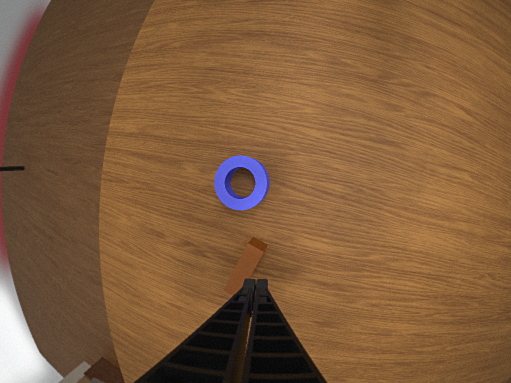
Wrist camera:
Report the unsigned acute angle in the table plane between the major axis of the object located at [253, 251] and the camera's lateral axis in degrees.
63°
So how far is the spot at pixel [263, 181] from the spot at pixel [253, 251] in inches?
3 inches
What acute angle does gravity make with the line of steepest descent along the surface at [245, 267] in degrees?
90°
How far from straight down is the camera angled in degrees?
13°
